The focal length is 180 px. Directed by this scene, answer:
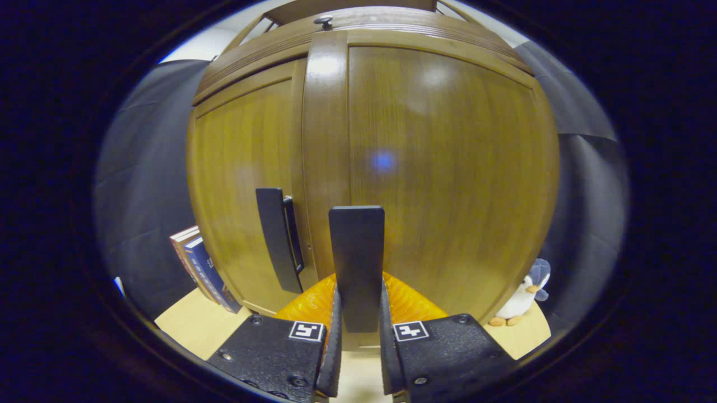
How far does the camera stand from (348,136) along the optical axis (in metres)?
0.15

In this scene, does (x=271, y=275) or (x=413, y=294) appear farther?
(x=271, y=275)

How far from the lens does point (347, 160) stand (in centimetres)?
15.5

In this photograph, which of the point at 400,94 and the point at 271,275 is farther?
the point at 271,275

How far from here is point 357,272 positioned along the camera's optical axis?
0.12 m

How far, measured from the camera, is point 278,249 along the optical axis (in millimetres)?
160

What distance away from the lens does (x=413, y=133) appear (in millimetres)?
139

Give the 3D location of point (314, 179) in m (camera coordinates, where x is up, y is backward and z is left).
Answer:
(0.028, -0.162, 0.042)

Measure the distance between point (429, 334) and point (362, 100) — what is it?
19.2cm

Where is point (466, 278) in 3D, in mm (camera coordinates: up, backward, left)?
(-102, -176, -133)

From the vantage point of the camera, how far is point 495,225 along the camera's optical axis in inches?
5.96

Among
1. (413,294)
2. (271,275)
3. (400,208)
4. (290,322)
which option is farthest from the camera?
(271,275)

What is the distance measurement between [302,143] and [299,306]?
152mm

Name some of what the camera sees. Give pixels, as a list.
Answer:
- small plush penguin (521, 299)

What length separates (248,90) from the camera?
0.490 feet

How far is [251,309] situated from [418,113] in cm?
51.7

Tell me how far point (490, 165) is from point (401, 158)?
0.09 metres

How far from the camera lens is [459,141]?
0.14m
